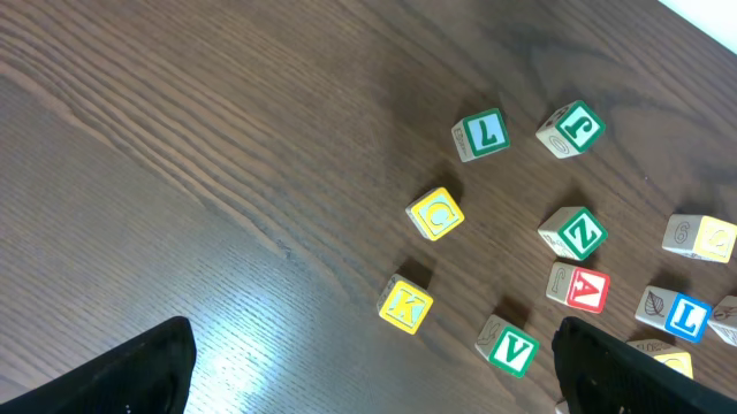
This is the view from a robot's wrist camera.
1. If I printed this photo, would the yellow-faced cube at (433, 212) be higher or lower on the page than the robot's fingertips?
higher
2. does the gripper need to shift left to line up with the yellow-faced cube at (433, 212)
no
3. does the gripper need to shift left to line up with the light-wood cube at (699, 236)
no
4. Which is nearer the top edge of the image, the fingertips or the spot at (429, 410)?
the fingertips
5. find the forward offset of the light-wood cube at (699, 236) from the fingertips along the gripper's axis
~0.176 m
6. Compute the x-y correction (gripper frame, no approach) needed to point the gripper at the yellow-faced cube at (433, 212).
right 0.045 m / down 0.051 m
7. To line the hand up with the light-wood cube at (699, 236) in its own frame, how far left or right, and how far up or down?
right 0.252 m / down 0.073 m
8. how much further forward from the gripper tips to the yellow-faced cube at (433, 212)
~0.173 m
